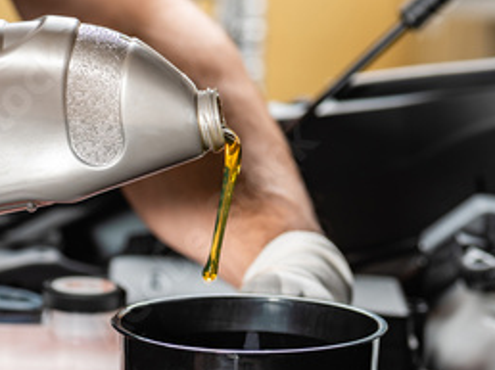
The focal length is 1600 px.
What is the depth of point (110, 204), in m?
1.389
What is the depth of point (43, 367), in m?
1.020
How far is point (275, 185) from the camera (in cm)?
118.0
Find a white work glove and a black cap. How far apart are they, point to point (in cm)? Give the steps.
White work glove: pixel (300, 269), depth ~ 102.8 cm
Black cap: pixel (83, 294), depth ~ 105.1 cm
Gap across the image ~ 14.2 cm
Depth gap = 105.1 - 102.8 = 2.3 cm
Straight-line distance = sqrt(gap across the image**2 + depth gap**2) = sqrt(14.2**2 + 2.3**2) = 14.4 cm
